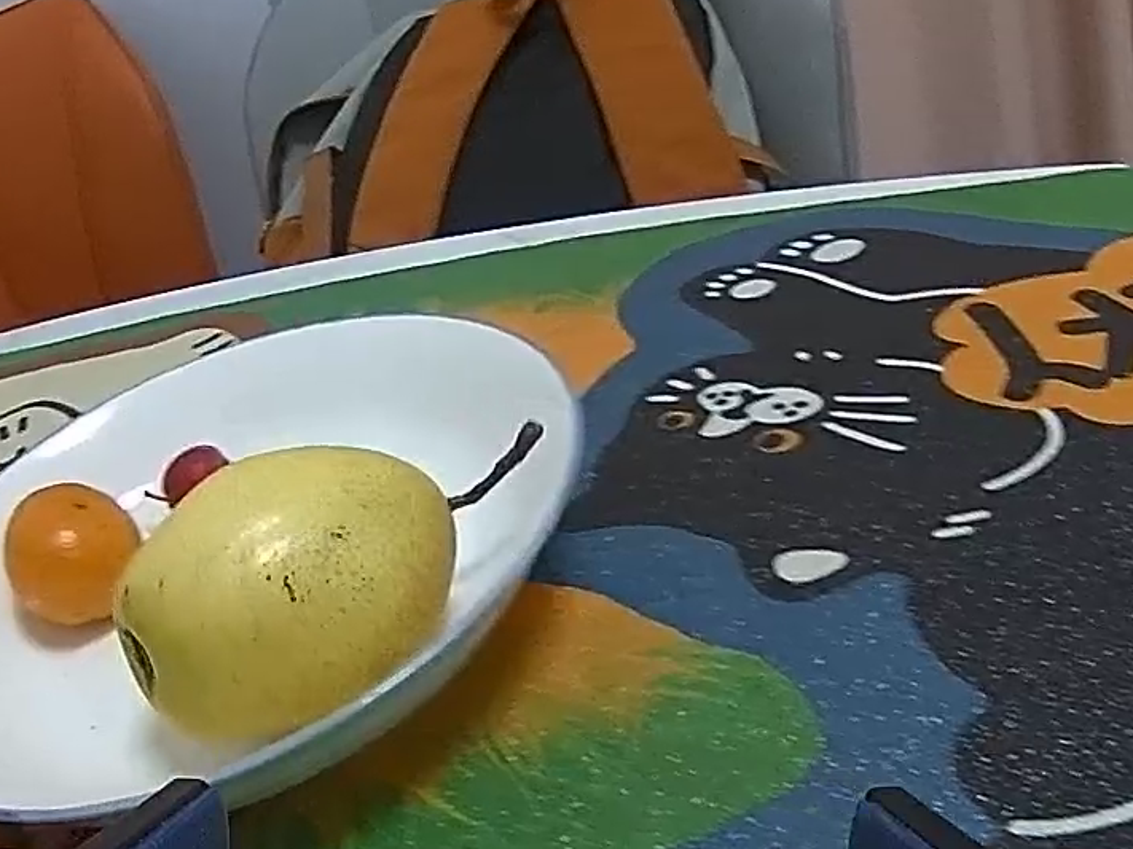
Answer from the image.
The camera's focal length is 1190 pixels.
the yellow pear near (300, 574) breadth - 77 millimetres
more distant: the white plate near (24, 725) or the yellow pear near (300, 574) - The white plate
